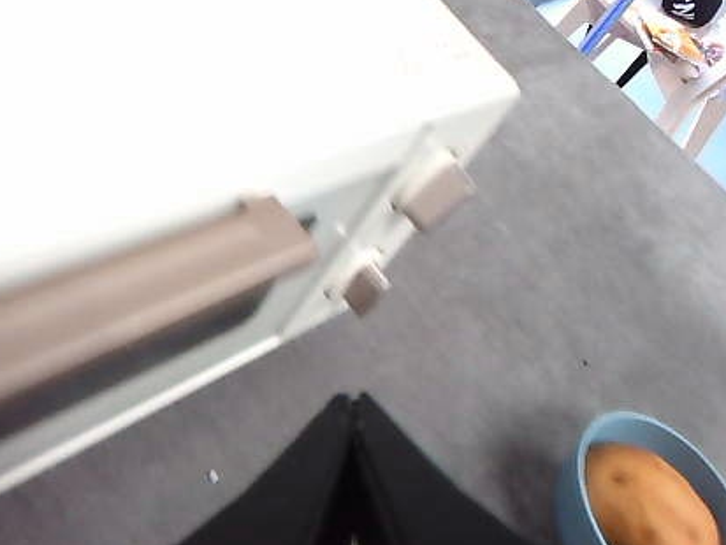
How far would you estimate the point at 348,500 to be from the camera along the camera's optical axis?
0.369 ft

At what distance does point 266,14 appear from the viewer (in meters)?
0.30

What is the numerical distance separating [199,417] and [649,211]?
49.7 cm

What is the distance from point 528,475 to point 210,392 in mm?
205

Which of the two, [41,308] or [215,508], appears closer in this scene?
[41,308]

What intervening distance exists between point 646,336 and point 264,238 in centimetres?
46.1

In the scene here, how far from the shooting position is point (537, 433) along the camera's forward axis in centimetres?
51.9

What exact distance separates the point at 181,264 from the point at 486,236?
16.27 inches

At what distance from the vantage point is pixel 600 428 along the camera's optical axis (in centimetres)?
47.1

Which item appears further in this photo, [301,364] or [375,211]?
[301,364]

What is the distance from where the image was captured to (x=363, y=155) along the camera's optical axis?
0.957ft

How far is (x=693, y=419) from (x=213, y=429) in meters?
0.37

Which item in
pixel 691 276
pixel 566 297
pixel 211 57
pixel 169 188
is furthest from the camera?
pixel 691 276

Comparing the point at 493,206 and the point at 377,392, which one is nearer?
the point at 377,392

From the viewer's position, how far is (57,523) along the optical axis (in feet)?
1.17

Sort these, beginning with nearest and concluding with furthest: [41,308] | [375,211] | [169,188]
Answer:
[41,308], [169,188], [375,211]

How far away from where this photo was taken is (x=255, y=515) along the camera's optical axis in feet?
0.30

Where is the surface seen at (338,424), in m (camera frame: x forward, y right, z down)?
(0.117, -0.004, 0.022)

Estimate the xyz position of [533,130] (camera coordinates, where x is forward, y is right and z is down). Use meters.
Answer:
(0.736, 0.157, -0.131)

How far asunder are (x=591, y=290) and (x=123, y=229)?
1.582 ft

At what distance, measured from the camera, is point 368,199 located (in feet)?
1.10

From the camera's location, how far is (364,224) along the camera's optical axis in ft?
1.18

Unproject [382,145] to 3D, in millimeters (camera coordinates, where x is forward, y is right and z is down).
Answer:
(297, 7, -48)
